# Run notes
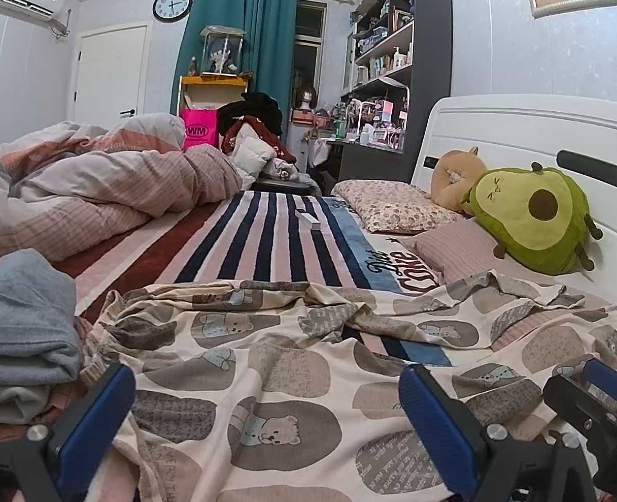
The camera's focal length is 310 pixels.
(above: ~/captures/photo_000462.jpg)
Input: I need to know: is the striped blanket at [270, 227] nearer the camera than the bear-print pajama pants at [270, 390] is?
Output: Nope
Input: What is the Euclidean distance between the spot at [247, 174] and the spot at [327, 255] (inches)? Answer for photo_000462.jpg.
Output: The real-world distance between the spot at [247, 174] and the spot at [327, 255] is approximately 54.4 inches.
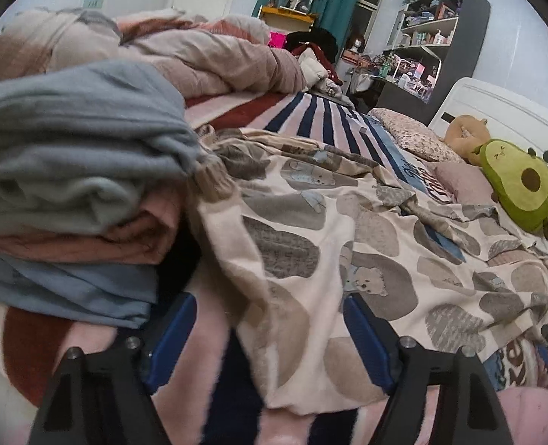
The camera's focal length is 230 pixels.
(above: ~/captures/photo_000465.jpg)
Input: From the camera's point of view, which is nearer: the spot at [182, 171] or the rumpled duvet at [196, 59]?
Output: Comparing the spot at [182, 171] with the rumpled duvet at [196, 59], the nearer to the camera is the spot at [182, 171].
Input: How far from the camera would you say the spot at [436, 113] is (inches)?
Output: The spot at [436, 113] appears at a camera distance of 44.6 inches.
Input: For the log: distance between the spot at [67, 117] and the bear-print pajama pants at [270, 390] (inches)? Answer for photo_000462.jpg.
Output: The 3D distance between the spot at [67, 117] and the bear-print pajama pants at [270, 390] comes to 145.8 inches.
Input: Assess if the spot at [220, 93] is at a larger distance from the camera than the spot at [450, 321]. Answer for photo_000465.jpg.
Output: Yep
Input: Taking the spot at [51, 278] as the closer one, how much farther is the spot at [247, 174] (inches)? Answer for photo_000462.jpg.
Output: Relative to the camera, the spot at [247, 174] is deeper than the spot at [51, 278] by 67.7 inches.
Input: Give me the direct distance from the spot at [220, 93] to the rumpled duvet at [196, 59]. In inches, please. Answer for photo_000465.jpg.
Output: Measured in 3D, the distance from the spot at [220, 93] to the rumpled duvet at [196, 59] is 6.0 inches.
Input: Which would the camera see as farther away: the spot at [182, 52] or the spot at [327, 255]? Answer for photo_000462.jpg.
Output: Of the spot at [182, 52] and the spot at [327, 255], the more distant from the viewpoint is the spot at [182, 52].
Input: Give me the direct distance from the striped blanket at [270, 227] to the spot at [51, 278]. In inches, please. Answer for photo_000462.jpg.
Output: In the real scene, the striped blanket at [270, 227] and the spot at [51, 278] are separated by 27.0 inches, point to point.
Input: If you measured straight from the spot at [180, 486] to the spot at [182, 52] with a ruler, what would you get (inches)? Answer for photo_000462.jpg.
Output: From the spot at [180, 486] to the spot at [182, 52] it is 125.9 inches.
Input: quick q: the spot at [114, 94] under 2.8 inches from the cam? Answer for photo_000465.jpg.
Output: Nope
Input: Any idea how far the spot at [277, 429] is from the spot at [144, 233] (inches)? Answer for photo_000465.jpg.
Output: The spot at [144, 233] lies at a distance from the spot at [277, 429] of about 5.7 inches.
